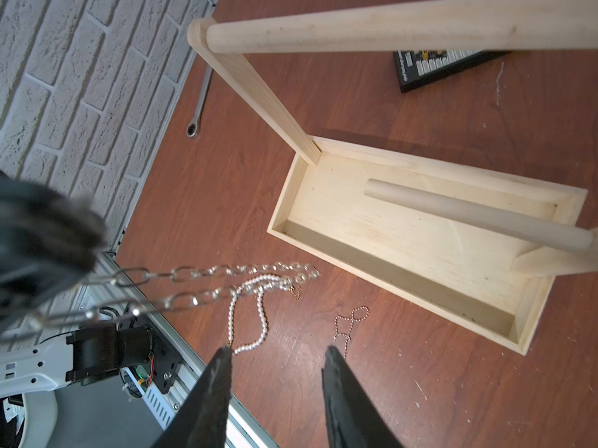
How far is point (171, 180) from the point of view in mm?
536

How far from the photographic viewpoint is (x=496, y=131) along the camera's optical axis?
0.31 m

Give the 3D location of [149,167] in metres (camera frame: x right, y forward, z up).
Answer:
(-0.391, 0.623, 0.138)

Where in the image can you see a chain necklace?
[204, 271]

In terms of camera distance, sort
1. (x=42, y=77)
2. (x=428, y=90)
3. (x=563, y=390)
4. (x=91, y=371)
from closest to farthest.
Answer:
(x=563, y=390), (x=428, y=90), (x=91, y=371), (x=42, y=77)

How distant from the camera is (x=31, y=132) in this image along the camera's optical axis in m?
0.44

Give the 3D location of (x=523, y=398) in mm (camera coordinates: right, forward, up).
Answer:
(218, 269, -159)

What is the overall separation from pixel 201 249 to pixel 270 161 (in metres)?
0.20

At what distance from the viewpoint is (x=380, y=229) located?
1.125 ft

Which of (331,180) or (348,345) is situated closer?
(348,345)

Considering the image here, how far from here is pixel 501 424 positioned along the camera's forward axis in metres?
0.27

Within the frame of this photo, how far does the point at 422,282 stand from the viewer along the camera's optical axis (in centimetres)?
31.5

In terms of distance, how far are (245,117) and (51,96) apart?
383 millimetres

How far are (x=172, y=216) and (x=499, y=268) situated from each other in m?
0.54

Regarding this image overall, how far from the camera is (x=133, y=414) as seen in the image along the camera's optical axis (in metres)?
0.47

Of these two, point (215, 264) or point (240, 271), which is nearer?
point (240, 271)

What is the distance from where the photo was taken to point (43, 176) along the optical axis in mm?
476

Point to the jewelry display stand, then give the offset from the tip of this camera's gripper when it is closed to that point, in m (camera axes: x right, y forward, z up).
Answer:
[359,240], offset (0.088, 0.255, 0.028)

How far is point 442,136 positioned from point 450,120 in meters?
0.02
